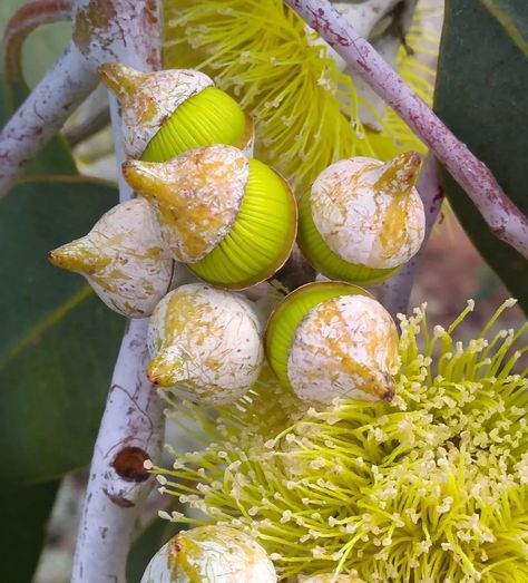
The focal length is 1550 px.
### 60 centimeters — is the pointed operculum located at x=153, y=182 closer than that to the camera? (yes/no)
yes

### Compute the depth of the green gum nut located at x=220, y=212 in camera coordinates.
26.7 centimeters

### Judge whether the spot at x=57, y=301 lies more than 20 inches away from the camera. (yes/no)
no

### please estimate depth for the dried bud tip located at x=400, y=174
27.0 centimeters

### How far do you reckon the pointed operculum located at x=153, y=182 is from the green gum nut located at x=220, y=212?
1.3 centimeters

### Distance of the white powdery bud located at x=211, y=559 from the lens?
26.2 centimeters

